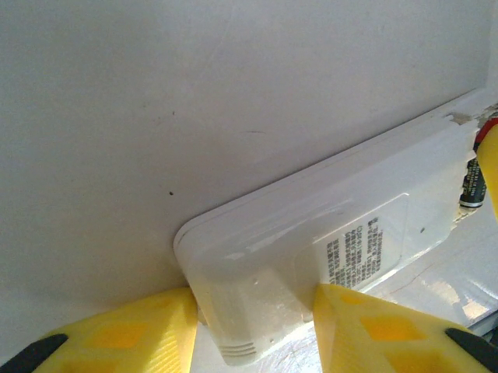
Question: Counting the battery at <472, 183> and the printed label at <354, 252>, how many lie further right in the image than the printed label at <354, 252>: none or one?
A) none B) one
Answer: B) one

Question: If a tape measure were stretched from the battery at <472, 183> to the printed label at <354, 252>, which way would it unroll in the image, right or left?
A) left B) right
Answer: A) left

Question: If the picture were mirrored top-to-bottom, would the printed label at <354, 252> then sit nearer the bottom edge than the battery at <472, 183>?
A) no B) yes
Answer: A) no

